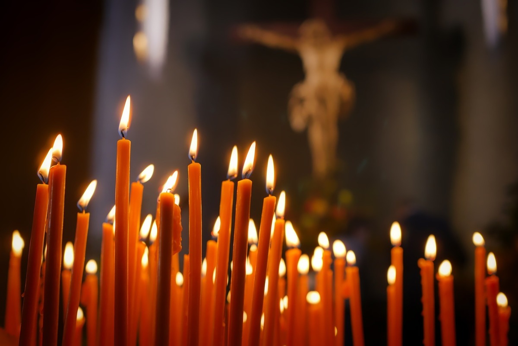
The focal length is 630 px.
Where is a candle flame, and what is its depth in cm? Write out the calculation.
Location: (124, 119)
Edges: (122, 137), (128, 95)
Size in pixels = √((128 - 122)² + (137 - 95)²) = 42 px
True size ≈ 2.8 cm
Depth = focal length · true size / size in pixels = 630 · 2.8 / 42 = 42.0 cm
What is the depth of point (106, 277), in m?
0.420
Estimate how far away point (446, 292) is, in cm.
43.8
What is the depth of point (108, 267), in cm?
42.0
